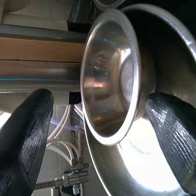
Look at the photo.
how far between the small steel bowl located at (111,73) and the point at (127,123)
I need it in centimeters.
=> 7.3
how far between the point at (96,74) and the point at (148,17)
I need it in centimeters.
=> 8.0
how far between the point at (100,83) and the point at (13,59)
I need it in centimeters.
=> 15.9
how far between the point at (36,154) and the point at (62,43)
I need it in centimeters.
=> 23.1
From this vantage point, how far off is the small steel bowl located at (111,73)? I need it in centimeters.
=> 16.7
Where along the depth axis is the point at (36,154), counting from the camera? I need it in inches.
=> 2.7
